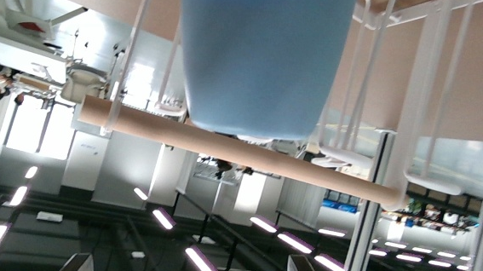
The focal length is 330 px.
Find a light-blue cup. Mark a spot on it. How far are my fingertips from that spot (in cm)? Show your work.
Where the fingertips would meet: at (192, 260), depth ≈ 16.4 cm
Light-blue cup: at (274, 30), depth ≈ 15.9 cm
Forward = object depth − fingertip depth = 15.9 − 16.4 = -0.5 cm
Right of the fingertips ≈ 4.0 cm
Down from the fingertips ≈ -11.3 cm
Distance = √(forward² + right² + down²) = √((-0.5)² + 4.0² + (-11.3)²) = 12.0 cm
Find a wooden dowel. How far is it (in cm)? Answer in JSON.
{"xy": [193, 139], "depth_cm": 18.3}
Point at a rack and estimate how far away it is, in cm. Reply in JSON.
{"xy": [423, 89], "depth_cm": 25.8}
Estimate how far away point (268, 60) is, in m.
0.16
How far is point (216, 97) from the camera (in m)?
0.17
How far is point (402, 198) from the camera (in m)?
0.25
